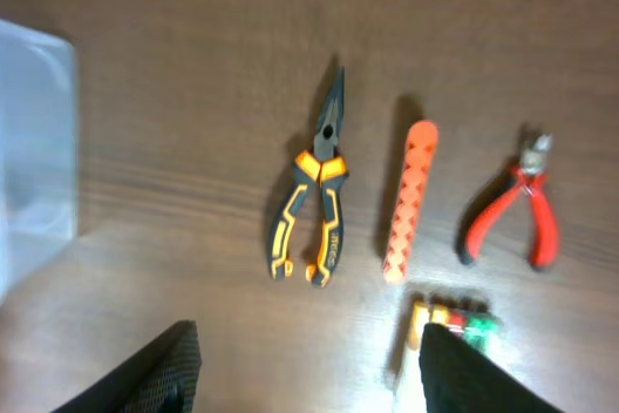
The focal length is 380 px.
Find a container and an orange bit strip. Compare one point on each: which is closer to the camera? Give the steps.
Container: at (5, 66), depth ≈ 20.8 cm
Orange bit strip: at (421, 144), depth ≈ 26.5 cm
Compare the depths: 20.8 < 26.5
Closer to the camera: container
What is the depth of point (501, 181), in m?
0.289
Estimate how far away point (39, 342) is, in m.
0.359
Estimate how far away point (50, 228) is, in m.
0.308
